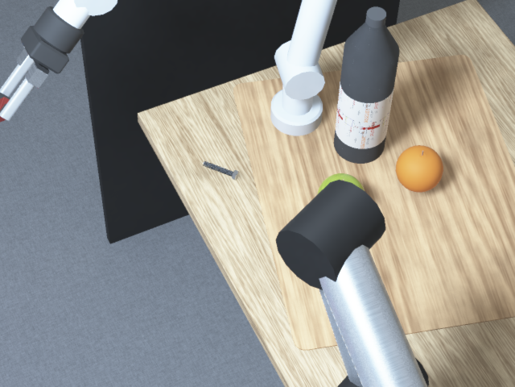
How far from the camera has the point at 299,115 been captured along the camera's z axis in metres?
2.106

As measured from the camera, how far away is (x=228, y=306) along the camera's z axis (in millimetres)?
2765

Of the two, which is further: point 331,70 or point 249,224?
point 331,70

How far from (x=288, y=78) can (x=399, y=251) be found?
335 millimetres

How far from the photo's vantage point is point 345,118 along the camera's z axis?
2.018 m

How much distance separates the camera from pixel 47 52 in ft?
6.248

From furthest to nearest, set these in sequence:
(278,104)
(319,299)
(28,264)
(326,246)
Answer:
(28,264) → (278,104) → (319,299) → (326,246)

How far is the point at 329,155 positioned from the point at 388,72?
23.2 cm

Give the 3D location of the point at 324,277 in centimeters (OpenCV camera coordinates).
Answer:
(8.0, 10.0, 146.2)

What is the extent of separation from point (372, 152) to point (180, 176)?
326 mm

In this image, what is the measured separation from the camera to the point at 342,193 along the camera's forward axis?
1473 millimetres

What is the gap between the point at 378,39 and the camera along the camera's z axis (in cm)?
188.4

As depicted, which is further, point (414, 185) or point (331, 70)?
point (331, 70)

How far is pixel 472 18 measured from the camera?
7.578ft

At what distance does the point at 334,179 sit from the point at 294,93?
0.167m

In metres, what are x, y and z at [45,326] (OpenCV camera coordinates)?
(-0.472, 0.296, 2.724)

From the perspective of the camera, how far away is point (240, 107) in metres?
2.161

